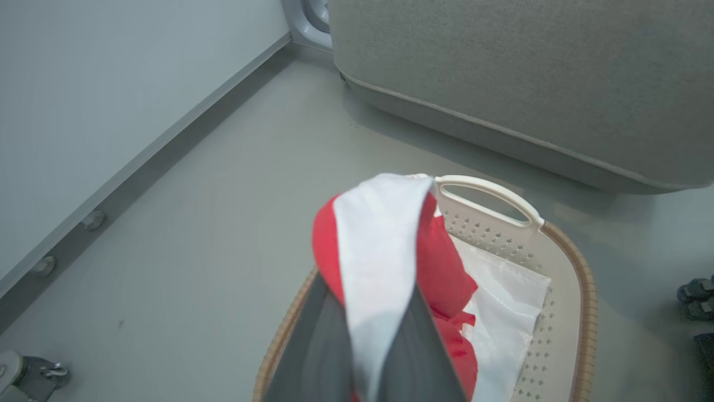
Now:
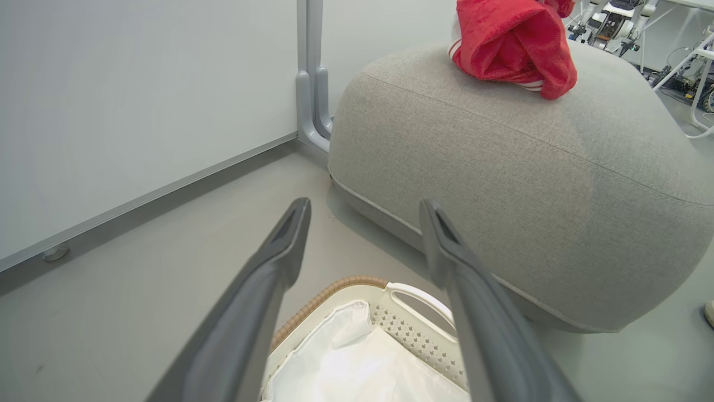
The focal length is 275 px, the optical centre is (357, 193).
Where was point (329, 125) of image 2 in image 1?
[324, 14]
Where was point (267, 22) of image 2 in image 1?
out of view
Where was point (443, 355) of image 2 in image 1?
[507, 241]
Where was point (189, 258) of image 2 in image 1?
[220, 197]
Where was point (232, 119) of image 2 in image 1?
[211, 33]
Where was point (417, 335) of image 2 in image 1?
[475, 226]
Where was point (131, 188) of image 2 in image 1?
[136, 140]
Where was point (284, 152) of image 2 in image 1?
[282, 63]
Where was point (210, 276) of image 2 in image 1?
[246, 209]
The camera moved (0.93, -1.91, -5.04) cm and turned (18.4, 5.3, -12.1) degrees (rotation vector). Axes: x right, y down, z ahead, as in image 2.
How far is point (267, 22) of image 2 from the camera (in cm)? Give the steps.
In image 1: out of view, so can't triangulate
Depth by eye ≈ 50.5 cm
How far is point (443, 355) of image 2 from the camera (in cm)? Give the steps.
In image 1: (507, 241)
Lens distortion: small
Without the rotation = (507, 241) rotated by (-18.4, -5.3, 12.1) degrees = (469, 368)
Shift in x = 469 - 443 = 26 px
Pixels from centre = 469 - 357 = 112 px
Depth = (focal length · move right - pixels from centre · move ahead) / shift = (275 · 0.93 - 112 · (-5.04)) / 26 = (255.75 - (-564.48)) / 26 = 820.23 / 26 = 31.5 cm
